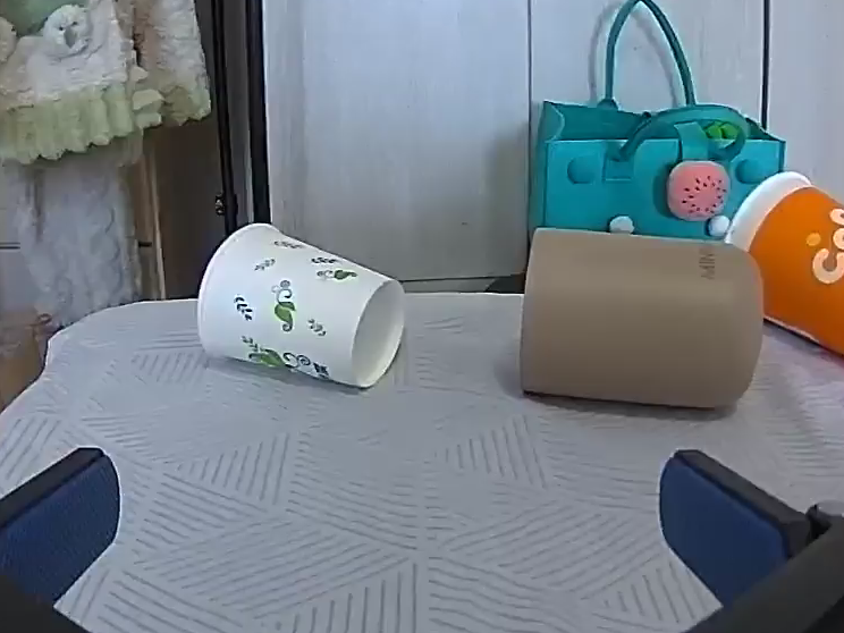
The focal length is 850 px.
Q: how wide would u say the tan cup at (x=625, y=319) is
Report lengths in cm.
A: 7.1cm
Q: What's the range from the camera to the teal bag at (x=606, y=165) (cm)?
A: 89.9cm
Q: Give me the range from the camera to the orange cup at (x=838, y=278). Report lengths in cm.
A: 39.1cm
